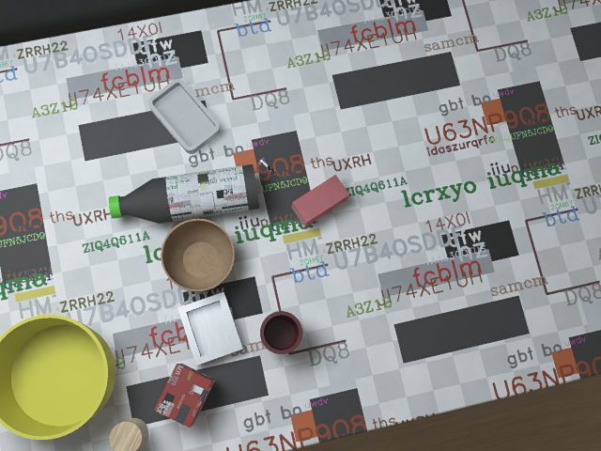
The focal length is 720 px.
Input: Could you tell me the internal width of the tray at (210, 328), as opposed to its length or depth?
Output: 1.9in.
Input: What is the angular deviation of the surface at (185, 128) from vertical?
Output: 90°.
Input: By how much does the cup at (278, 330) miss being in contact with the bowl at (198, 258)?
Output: 2.9in.
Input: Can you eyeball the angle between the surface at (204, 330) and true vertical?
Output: 90°.
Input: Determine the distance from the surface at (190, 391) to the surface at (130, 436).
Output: 3.6in.
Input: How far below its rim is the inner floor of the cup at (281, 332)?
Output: 2.4in.
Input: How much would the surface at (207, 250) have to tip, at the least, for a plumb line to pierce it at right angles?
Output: 0°.
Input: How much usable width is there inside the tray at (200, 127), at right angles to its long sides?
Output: 1.9in.
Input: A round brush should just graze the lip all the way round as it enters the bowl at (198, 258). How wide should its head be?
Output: 3.6in.
